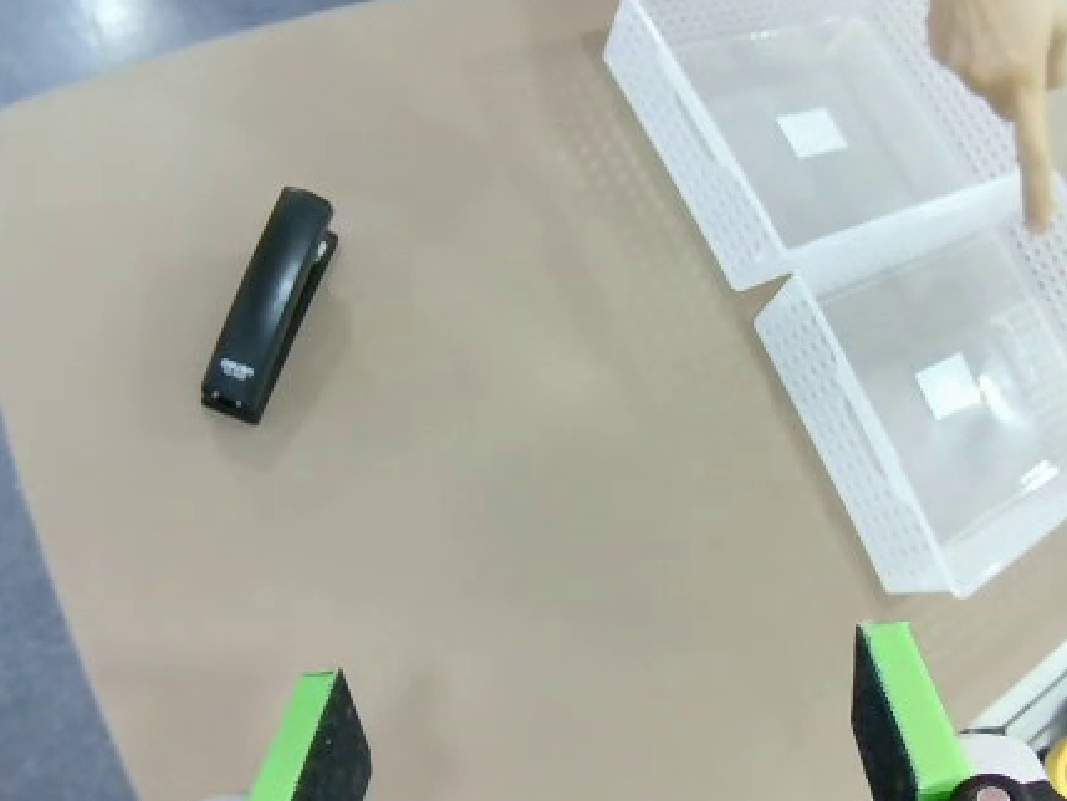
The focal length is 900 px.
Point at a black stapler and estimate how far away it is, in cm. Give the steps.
Location: (297, 245)
Endpoints: (223, 411), (317, 197)
Size in pixels = √((317 - 223)² + (411 - 197)²) = 234 px
Actual size ≈ 11.9 cm
Depth = focal length × actual size / size in pixels = 900 × 11.9 / 234 = 45.8 cm
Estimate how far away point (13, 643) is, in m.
1.16
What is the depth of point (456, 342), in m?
0.51
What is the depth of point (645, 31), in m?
0.53
